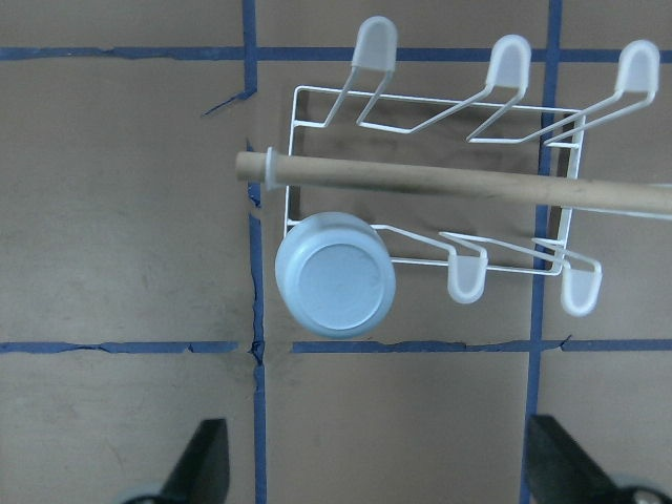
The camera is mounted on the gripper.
Input: How far is point [261, 230] from where the picture was taken?
Output: 40.0 centimetres
Input: How far is point [394, 204] from where the picture was taken?
Output: 39.7 centimetres
Input: How far is point [416, 152] from where the picture was taken?
Output: 39.1 centimetres
Input: How far is point [553, 227] from where the picture was taken?
Output: 40.2 centimetres
